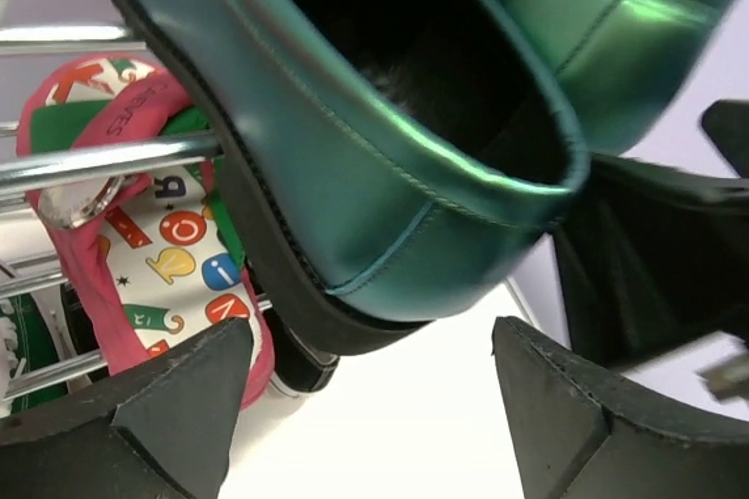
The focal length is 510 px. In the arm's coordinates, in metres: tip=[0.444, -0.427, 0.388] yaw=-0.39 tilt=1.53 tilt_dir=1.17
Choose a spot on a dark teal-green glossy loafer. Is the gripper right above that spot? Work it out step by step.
Dark teal-green glossy loafer: pixel (435, 173)
Where the gripper would land: (371, 325)
Gap right in the picture: about -0.007 m, ignoring height (the point only appears right of the landing spot because of the viewpoint)
Gap up in the picture: about 0.005 m
Picture right, in the arm's axes = (cos(yaw), sin(yaw)) = (cos(-0.39), sin(-0.39)) = (0.925, -0.380)
Picture up, in the arm's axes = (-sin(yaw), cos(yaw)) = (0.380, 0.925)
Move = gap right * picture right + gap up * picture up = -0.007 * (0.925, -0.380) + 0.005 * (0.380, 0.925) = (-0.005, 0.007) m
Target = tip + move = (0.444, -0.427) + (-0.005, 0.007) = (0.439, -0.420) m
Distance to move = sqrt((-0.005)^2 + 0.007^2) = 0.009 m
Lined up (within 0.02 m)? 0.009 < 0.02, so yes
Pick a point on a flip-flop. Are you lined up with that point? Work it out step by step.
Flip-flop: pixel (149, 267)
Where the gripper would land: (371, 325)
Gap right in the picture: about -0.076 m
Gap up in the picture: about 0.083 m
Picture right, in the arm's axes = (cos(yaw), sin(yaw)) = (cos(-0.39), sin(-0.39)) = (0.925, -0.380)
Picture up, in the arm's axes = (-sin(yaw), cos(yaw)) = (0.380, 0.925)
Move = gap right * picture right + gap up * picture up = -0.076 * (0.925, -0.380) + 0.083 * (0.380, 0.925) = (-0.039, 0.106) m
Target = tip + move = (0.444, -0.427) + (-0.039, 0.106) = (0.405, -0.321) m
Distance to move = sqrt((-0.039)^2 + 0.106^2) = 0.113 m
Lined up (within 0.02 m)? 0.113 >= 0.02, so no
